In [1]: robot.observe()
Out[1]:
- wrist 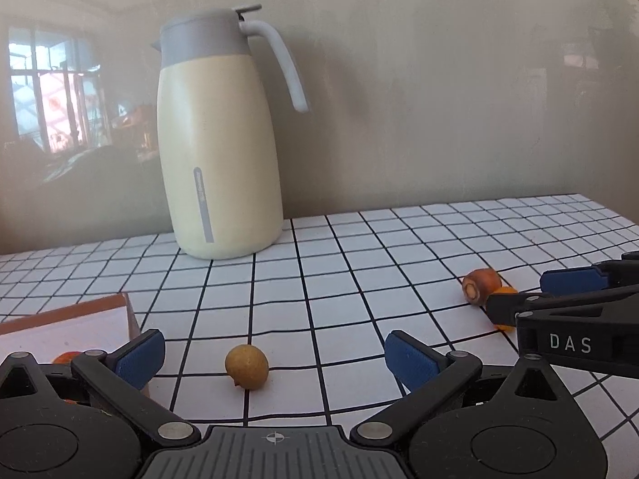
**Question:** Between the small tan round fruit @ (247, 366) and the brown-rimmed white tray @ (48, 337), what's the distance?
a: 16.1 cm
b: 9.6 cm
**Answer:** a

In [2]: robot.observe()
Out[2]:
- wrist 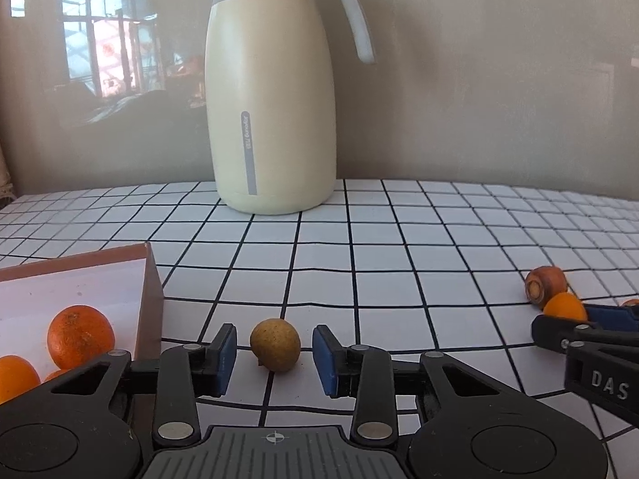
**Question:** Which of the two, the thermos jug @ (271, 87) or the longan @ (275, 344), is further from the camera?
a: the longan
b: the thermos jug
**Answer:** b

